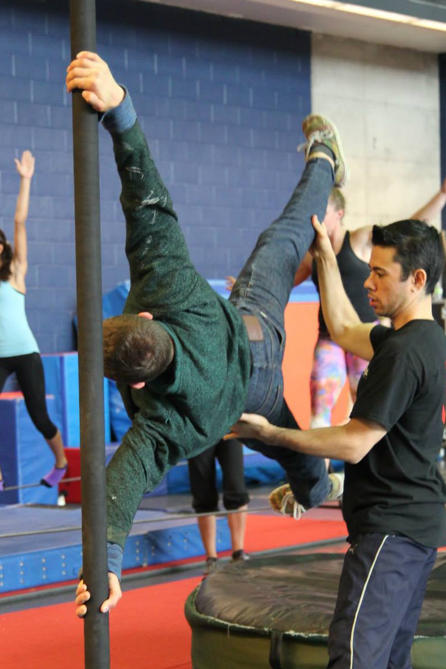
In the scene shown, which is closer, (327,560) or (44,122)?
(327,560)

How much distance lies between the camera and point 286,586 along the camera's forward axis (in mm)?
4228

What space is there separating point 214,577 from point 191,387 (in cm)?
180

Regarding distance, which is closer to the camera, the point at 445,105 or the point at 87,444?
the point at 87,444

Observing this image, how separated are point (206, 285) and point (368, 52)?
408 inches

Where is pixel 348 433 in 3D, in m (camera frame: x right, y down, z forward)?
(0.27, 0.22, 2.63)

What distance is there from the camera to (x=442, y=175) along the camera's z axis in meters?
13.7

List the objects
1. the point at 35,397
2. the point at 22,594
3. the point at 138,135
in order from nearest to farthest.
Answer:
1. the point at 138,135
2. the point at 22,594
3. the point at 35,397

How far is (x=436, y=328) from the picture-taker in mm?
2812

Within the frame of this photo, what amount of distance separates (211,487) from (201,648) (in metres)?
1.99

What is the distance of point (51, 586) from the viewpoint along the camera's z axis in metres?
6.08

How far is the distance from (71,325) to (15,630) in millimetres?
5246

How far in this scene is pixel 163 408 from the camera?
2.82 m

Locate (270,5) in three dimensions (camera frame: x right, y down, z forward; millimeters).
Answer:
(420, -2878, 10808)

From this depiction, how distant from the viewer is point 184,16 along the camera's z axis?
11033 millimetres

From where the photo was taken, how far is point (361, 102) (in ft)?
41.7

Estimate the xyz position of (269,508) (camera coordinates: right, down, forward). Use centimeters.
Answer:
(30, 113, 778)

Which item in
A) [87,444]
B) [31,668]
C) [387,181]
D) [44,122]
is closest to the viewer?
[87,444]

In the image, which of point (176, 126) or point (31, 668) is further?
point (176, 126)

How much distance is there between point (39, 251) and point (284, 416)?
22.3ft

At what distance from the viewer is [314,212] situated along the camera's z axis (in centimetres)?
372

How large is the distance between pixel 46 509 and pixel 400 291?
4820 millimetres

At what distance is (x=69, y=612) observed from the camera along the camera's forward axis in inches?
214
